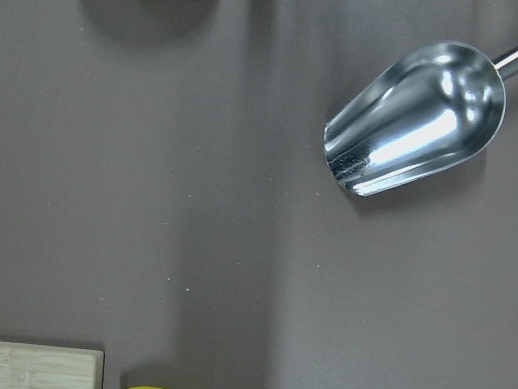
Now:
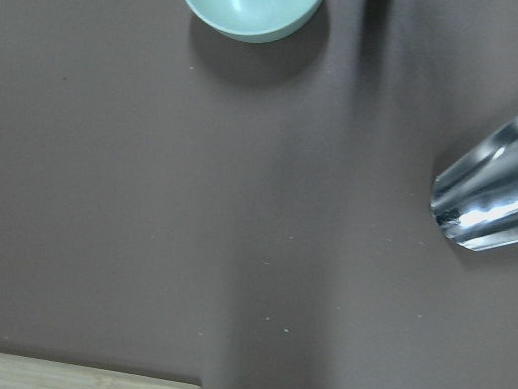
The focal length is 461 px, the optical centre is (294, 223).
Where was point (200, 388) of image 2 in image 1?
[101, 353]
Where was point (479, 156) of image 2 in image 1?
[369, 97]
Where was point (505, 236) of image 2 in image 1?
[397, 178]
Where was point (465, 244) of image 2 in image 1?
[359, 190]
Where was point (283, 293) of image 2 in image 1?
[184, 252]
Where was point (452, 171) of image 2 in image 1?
[341, 117]
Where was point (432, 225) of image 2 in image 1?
[327, 175]
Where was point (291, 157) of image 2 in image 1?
[187, 114]
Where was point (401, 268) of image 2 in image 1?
[300, 219]
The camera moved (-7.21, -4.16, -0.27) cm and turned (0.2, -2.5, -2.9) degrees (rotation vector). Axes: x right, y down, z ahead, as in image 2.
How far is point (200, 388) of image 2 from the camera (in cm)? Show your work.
Same point in image 1: (101, 353)
Lens distortion: small
With the camera's turn undone = (101, 353) rotated by (-0.2, 2.5, 2.9) degrees = (118, 343)
Disparity in x = 118 − 200 = -82 px
Pixels from centre = 118 − 294 = -176 px
Depth = (focal length × move right − pixels from centre × move ahead) / disparity = (461 × (-7.21) − (-176) × (-0.27)) / (-82) = (-3323.81 − 47.52) / (-82) = -3371.33 / (-82) = 41.1 cm
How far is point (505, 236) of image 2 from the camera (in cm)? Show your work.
Same point in image 1: (397, 178)
Lens distortion: small
With the camera's turn undone = (397, 178) rotated by (-0.2, 2.5, 2.9) degrees = (420, 185)
Disparity in x = 420 − 505 = -85 px
Pixels from centre = 420 − 294 = 126 px
Depth = (focal length × move right − pixels from centre × move ahead) / disparity = (461 × (-7.21) − 126 × (-0.27)) / (-85) = (-3323.81 − (-34.02)) / (-85) = -3289.79 / (-85) = 38.7 cm
